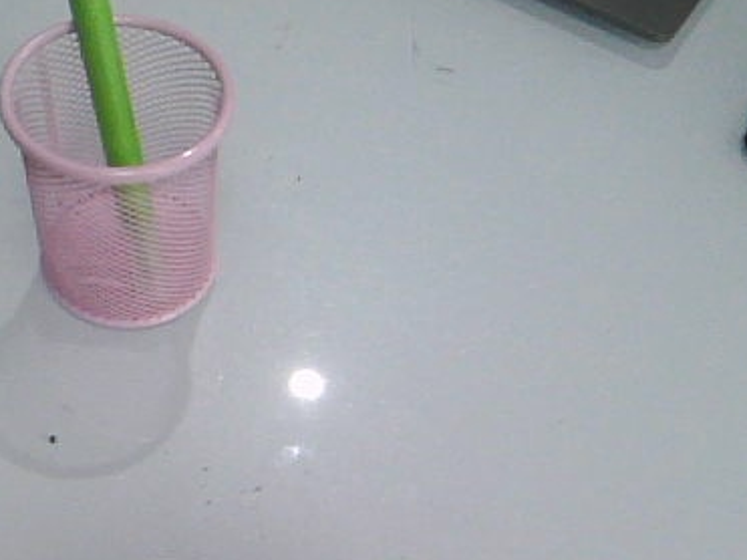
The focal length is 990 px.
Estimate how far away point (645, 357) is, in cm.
45.5
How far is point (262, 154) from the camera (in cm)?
50.6
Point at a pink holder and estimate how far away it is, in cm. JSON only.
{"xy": [123, 232], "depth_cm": 38.8}
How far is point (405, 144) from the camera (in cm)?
51.5
